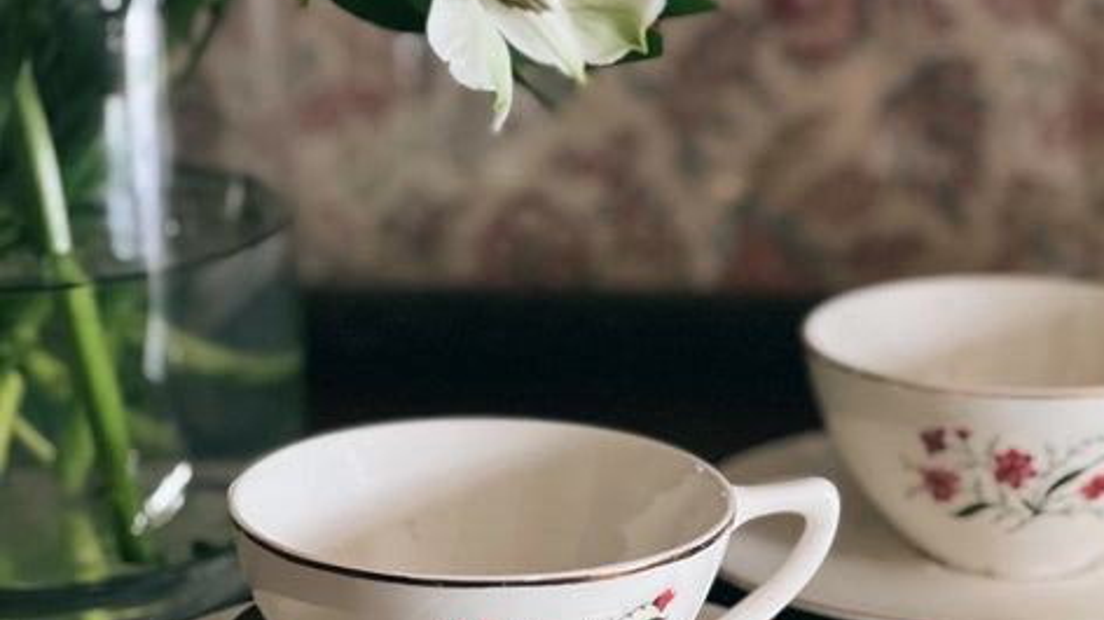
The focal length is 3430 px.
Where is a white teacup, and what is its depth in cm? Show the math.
Location: (501, 579)
Opposite edges: (253, 588), (815, 569)
Size in the image = sqrt((815 - 253)**2 + (588 - 569)**2) = 562 px
Physical size ~ 11.1 cm
Distance from the camera = focal length * physical size / size in the image = 3430 * 11.1 / 562 = 67.7 cm
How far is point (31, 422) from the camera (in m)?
0.771
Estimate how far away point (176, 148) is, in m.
0.796
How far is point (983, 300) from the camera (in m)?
0.877
